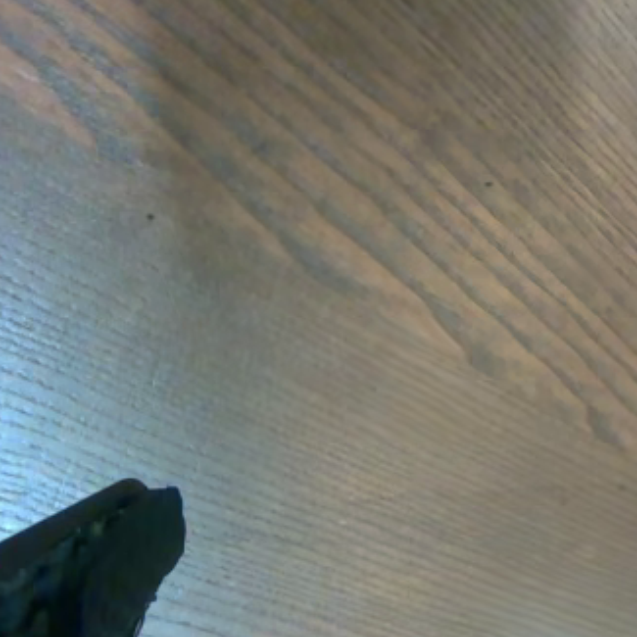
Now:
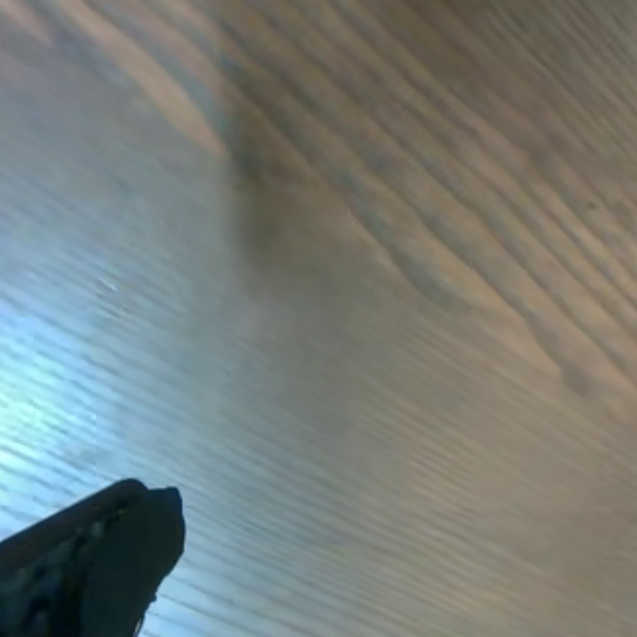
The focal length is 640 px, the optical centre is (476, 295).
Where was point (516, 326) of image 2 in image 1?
[416, 308]
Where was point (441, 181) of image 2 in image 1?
[329, 162]
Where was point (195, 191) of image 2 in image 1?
[55, 180]
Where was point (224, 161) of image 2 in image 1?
[87, 147]
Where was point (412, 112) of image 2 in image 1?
[293, 92]
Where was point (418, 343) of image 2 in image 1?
[314, 330]
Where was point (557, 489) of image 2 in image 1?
[468, 468]
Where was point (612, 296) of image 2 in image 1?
[513, 274]
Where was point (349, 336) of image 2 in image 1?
[239, 326]
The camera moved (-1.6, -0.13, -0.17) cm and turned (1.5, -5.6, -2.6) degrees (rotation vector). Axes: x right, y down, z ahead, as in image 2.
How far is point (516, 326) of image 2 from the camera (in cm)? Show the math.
Match in image 1: (416, 308)
Lens distortion: small
Corrected for the turn = (416, 308) rotated by (-1.5, 5.6, 2.6) degrees = (478, 323)
Shift in x = 478 - 516 = -38 px
Pixels from centre = 478 - 476 = 2 px
Depth = (focal length · move right - pixels from centre · move ahead) / shift = (640 · (-1.6) - 2 · (-0.17)) / (-38) = (-1024 - (-0.34)) / (-38) = -1023.66 / (-38) = 26.9 cm
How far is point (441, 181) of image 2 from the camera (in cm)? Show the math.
Match in image 1: (329, 162)
Lens distortion: small
Corrected for the turn = (329, 162) rotated by (-1.5, 5.6, 2.6) degrees = (400, 177)
Shift in x = 400 - 441 = -41 px
Pixels from centre = 400 - 476 = -76 px
Depth = (focal length · move right - pixels from centre · move ahead) / shift = (640 · (-1.6) - (-76) · (-0.17)) / (-41) = (-1024 - 12.92) / (-41) = -1036.92 / (-41) = 25.3 cm
